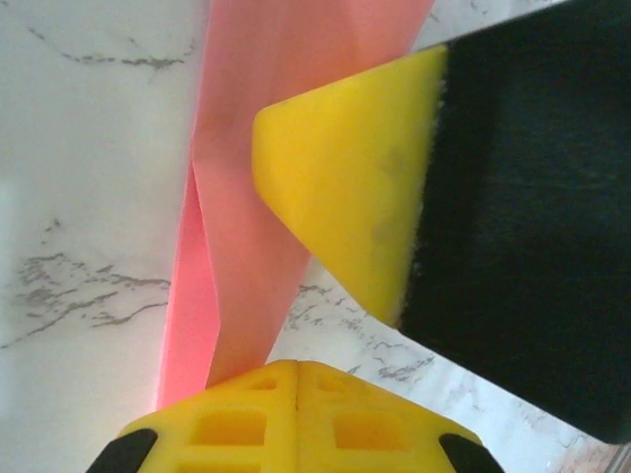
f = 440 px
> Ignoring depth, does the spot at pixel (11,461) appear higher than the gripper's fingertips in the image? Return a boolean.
False.
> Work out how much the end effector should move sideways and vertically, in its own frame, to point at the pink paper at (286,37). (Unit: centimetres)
0.3 centimetres left and 6.6 centimetres up.
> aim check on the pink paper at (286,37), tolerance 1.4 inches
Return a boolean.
False
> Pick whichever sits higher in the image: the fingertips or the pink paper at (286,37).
The pink paper at (286,37).
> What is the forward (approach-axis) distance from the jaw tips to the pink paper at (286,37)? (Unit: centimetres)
2.8 centimetres forward.
